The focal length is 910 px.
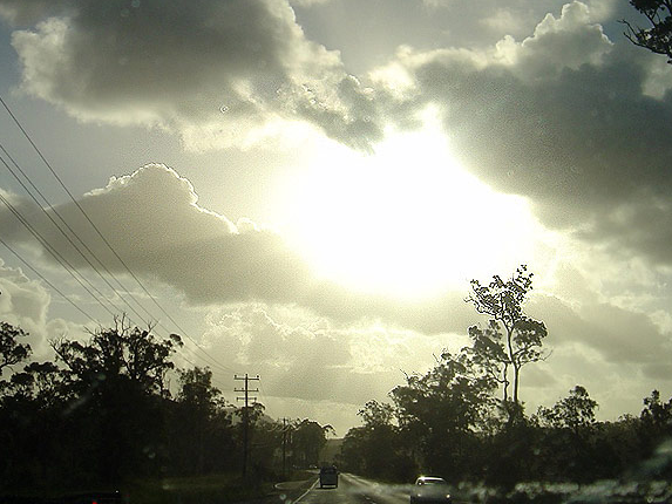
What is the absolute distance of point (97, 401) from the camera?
69501 millimetres

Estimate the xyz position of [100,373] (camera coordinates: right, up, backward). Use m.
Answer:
(-18.41, -9.48, -70.26)

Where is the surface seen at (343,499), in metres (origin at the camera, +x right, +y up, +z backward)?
(0.41, -14.91, -54.55)

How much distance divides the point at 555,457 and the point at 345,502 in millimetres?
12075

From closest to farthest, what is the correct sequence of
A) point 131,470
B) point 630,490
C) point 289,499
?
point 630,490 < point 289,499 < point 131,470

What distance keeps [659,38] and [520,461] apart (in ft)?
110

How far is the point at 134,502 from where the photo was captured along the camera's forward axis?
46.9 meters

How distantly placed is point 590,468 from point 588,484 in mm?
1368

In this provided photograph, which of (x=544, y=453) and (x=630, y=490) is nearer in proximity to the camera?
(x=630, y=490)

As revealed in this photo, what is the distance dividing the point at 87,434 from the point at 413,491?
1328 inches

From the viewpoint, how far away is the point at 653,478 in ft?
127

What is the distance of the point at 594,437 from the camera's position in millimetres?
52398

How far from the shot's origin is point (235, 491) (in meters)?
61.8

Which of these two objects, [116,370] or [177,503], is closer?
[177,503]

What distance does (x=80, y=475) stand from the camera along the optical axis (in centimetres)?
7362

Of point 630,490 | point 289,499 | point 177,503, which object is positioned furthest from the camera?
point 289,499

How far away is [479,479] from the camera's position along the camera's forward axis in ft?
208

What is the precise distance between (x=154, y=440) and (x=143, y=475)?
376 centimetres

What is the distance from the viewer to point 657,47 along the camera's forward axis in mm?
31251

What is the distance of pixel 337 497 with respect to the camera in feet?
194

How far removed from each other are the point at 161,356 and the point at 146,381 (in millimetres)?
3737

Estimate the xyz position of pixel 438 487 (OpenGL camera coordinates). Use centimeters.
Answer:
(472, -1090, -4222)

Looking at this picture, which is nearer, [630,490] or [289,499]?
[630,490]
